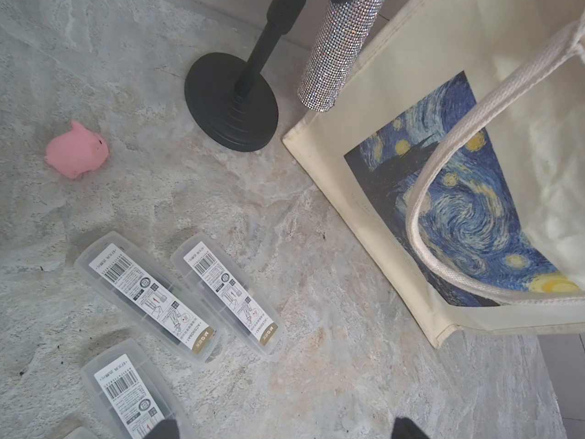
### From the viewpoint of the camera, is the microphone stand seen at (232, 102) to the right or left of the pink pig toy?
Right

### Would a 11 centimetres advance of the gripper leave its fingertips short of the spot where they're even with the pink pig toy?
Yes

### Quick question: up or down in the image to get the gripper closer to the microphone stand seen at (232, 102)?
Up

